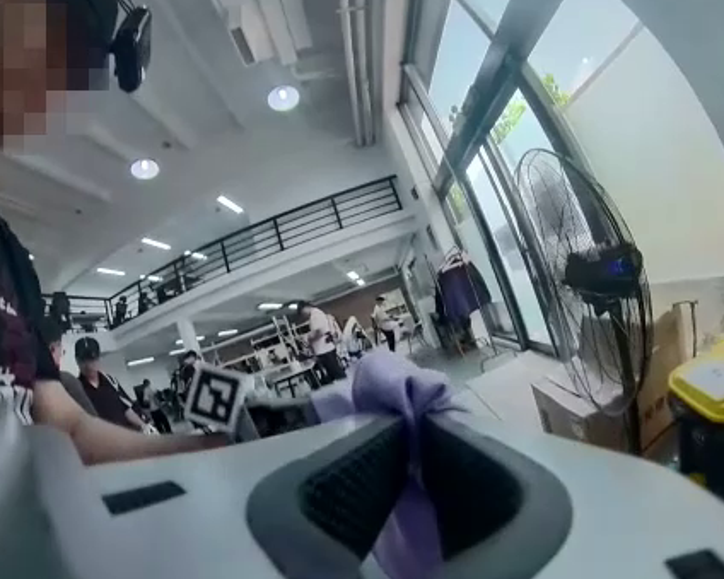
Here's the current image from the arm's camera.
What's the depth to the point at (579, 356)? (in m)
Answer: Roughly 1.091 m from the viewpoint.
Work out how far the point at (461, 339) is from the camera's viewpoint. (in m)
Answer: 3.814 m.
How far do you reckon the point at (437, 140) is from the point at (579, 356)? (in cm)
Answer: ~301.9 cm
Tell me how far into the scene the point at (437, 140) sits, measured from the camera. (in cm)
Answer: 297.4 cm.
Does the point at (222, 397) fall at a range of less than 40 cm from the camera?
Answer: yes
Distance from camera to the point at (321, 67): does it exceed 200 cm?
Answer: yes
